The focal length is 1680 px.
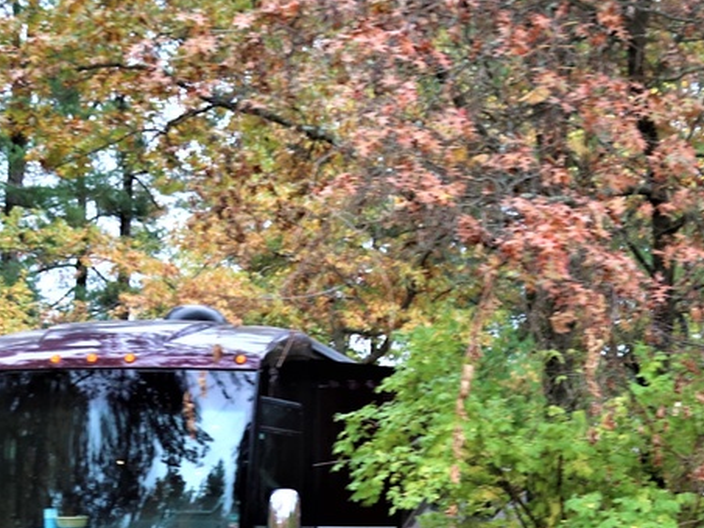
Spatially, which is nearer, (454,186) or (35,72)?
(454,186)

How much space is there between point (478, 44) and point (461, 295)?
1.63m

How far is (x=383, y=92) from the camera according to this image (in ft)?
33.6

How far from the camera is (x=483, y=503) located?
10466 mm

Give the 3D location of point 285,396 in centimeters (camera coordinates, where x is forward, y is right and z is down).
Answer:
(1363, -53, 107)

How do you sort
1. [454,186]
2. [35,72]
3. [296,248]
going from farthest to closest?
1. [35,72]
2. [296,248]
3. [454,186]

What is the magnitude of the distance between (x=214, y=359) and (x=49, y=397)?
1.47 m

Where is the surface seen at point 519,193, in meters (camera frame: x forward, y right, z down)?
(10.20, 1.02, -0.43)

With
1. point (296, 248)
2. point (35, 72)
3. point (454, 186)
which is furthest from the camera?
point (35, 72)

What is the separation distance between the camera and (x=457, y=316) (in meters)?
10.6

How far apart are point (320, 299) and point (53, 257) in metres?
21.7

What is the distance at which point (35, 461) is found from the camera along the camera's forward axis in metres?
13.3

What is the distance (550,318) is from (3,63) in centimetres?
560

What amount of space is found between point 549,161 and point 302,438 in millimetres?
4415

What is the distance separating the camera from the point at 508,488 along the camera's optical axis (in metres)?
10.4

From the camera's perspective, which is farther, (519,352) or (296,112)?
(296,112)

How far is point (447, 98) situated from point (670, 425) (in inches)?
96.5

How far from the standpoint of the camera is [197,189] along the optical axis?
13903mm

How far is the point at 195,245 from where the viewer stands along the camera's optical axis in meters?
13.9

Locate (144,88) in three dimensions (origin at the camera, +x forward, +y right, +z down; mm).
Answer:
(12999, -1564, -1331)

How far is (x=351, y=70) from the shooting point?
34.6ft

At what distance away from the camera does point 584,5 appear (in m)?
11.4

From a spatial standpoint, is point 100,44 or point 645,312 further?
point 100,44
